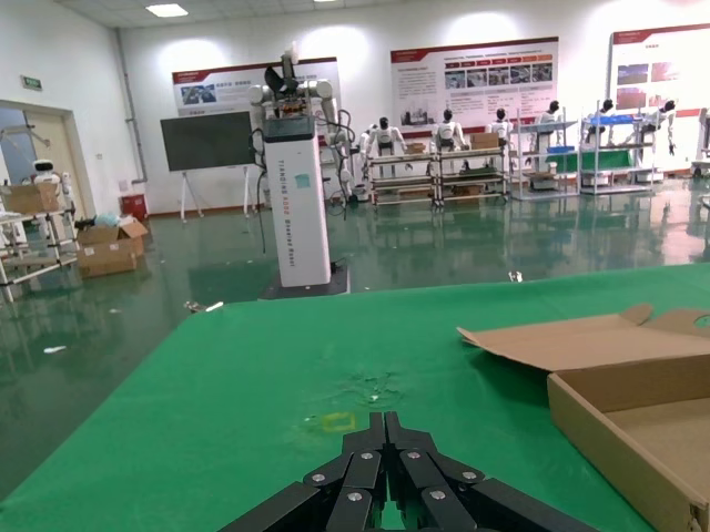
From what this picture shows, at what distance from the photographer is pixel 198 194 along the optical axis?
6726mm

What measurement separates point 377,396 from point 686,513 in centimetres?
33.2

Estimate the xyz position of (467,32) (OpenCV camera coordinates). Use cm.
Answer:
(165.8, -331.8, 619.3)

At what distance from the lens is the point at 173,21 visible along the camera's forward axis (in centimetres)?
628.0

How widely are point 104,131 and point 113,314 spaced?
4278 mm

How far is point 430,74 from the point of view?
6.361m

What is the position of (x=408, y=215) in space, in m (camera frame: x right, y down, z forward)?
(0.688, -0.585, 5.287)

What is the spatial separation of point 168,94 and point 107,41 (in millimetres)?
1095

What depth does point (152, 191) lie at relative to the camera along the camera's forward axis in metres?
6.918

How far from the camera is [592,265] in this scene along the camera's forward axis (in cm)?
316.8

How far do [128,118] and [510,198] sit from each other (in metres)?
5.799

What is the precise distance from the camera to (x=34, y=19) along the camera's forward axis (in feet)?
17.100

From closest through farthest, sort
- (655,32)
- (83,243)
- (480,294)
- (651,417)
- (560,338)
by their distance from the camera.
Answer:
(651,417) < (560,338) < (480,294) < (83,243) < (655,32)

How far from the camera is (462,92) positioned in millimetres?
6396

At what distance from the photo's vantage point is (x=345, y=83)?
6.400 m

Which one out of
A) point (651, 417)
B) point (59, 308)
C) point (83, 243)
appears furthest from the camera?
point (83, 243)

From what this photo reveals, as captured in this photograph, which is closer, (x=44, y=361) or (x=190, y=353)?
(x=190, y=353)

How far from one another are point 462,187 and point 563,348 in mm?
5508

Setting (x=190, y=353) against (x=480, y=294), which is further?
(x=480, y=294)

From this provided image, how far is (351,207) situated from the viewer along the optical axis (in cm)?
583.4

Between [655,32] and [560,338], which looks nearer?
[560,338]

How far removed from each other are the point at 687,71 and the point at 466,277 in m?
5.559

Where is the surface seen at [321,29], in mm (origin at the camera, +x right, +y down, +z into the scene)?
(-445, -3393, 6252)
